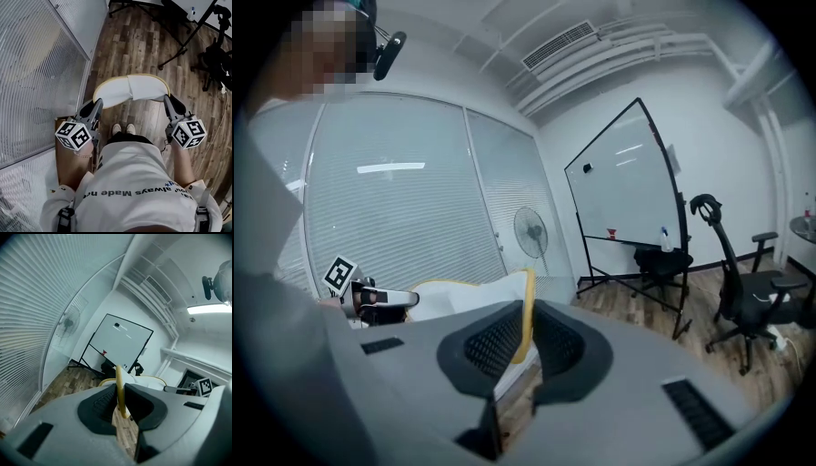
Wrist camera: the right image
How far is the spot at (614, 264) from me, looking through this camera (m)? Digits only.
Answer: 1.74
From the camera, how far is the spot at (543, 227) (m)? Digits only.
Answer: 1.56
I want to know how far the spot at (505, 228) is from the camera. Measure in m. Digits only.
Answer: 1.12
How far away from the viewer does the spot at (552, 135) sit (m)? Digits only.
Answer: 1.87
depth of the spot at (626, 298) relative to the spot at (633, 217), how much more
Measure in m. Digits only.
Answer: 0.50
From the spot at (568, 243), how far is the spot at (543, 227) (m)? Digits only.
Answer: 0.65
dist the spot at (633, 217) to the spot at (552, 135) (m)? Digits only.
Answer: 1.83
